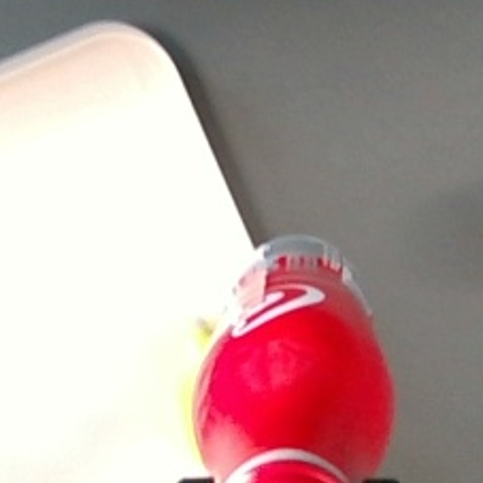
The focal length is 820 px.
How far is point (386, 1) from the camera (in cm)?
41.1
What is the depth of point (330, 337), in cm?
18.3
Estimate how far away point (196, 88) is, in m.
0.418
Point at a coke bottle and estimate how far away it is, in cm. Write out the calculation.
Location: (292, 411)
Edges: (198, 442), (386, 442)
Apparent size = 386 − 198 = 188 px
Actual size ≈ 4.1 cm
Depth = focal length × actual size ÷ apparent size = 820 × 4.1 ÷ 188 = 17.9 cm
